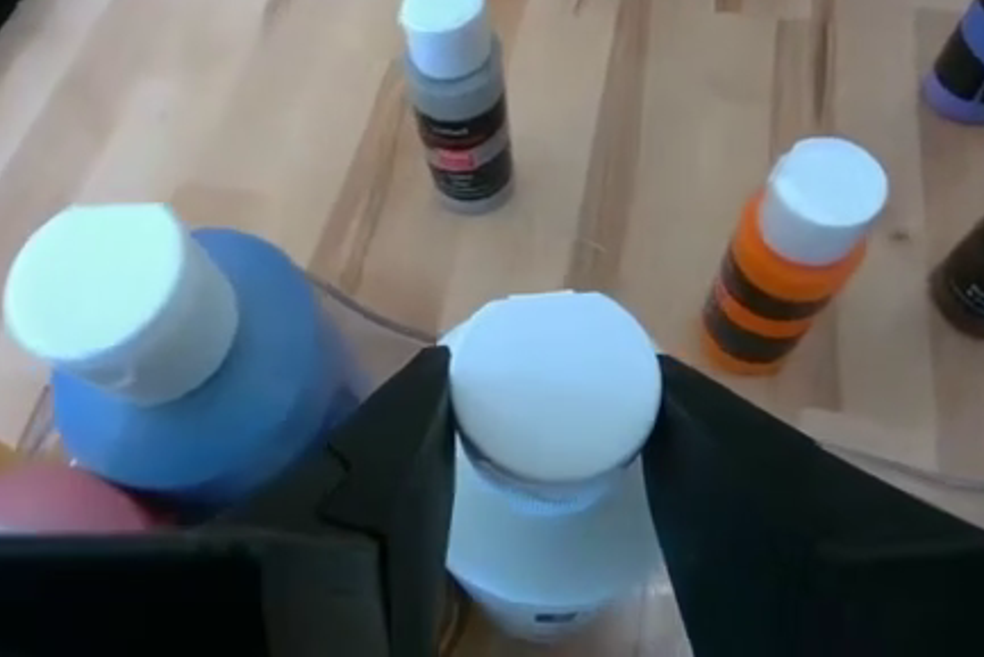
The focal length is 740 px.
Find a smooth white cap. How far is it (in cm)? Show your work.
Position in the image: (444, 21)
Edge pixels: (404, 31), (487, 16)
Span in the image = sqrt((487 - 404)^2 + (31 - 16)^2) = 84 px
True span: about 2.5 cm
Distance from the camera = focal length * true span / span in the image = 740 * 2.5 / 84 = 22.0 cm
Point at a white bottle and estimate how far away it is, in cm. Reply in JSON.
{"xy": [555, 364], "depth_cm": 9.2}
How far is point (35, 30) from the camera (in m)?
0.382
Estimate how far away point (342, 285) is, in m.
0.294
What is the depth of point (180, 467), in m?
0.121
